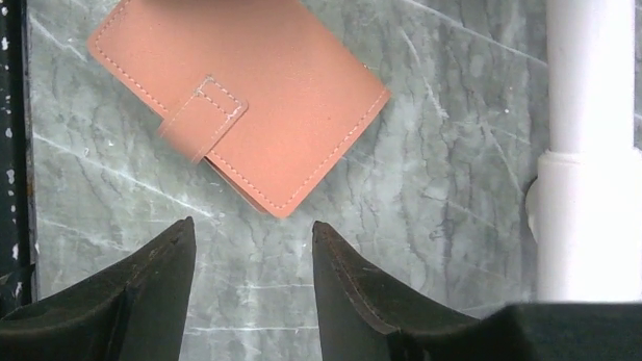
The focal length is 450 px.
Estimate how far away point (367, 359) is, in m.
0.07
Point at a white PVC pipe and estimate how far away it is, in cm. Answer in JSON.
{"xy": [592, 184], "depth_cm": 15.4}
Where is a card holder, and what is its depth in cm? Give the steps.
Location: (264, 98)
Opposite edges: (169, 143), (302, 6)
Span in the image = sqrt((302 - 169)^2 + (143 - 6)^2) = 191 px
Physical span: about 7.6 cm
Depth = focal length * physical span / span in the image = 450 * 7.6 / 191 = 17.9 cm
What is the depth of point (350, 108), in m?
0.18
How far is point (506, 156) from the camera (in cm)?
21.1
